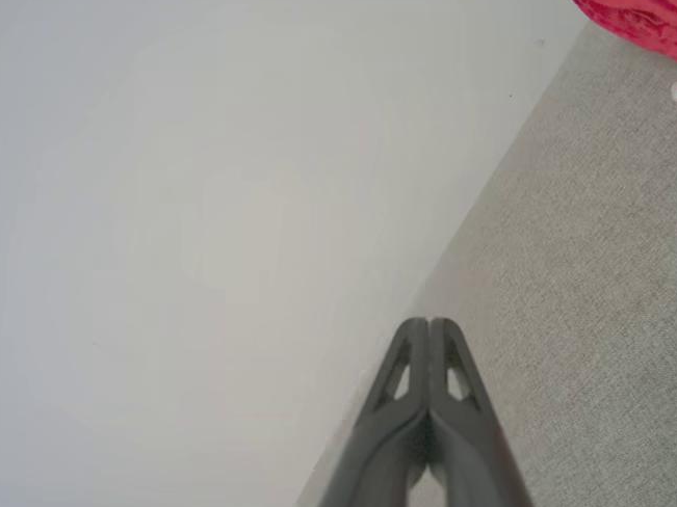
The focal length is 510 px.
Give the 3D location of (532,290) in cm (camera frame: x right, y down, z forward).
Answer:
(10.4, 2.0, 26.2)

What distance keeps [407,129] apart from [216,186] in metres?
0.228

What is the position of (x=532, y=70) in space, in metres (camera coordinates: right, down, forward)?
(0.220, -0.208, 0.549)

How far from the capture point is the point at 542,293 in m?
0.250

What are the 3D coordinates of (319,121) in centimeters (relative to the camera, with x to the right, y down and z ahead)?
(-1.8, -14.8, 58.5)

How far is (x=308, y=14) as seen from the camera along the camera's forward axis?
1.737ft

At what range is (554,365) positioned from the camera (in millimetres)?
223

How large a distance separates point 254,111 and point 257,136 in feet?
0.093

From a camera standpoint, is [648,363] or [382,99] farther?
[382,99]

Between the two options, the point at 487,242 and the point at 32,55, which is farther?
the point at 32,55

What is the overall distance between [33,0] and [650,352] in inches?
23.18

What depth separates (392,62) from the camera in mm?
553

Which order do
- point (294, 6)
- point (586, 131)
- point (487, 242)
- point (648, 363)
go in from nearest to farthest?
point (648, 363) → point (586, 131) → point (487, 242) → point (294, 6)

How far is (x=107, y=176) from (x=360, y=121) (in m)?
0.282

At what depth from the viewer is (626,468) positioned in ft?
0.552

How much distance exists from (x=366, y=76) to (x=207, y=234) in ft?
0.856

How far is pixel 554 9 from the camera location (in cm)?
51.1

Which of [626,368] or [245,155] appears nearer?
[626,368]

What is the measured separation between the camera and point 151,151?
0.595m

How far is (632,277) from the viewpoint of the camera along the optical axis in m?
0.192

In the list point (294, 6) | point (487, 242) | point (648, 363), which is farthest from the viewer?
point (294, 6)

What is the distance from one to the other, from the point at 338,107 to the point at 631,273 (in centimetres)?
43.6

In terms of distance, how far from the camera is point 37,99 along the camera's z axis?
56.5 cm
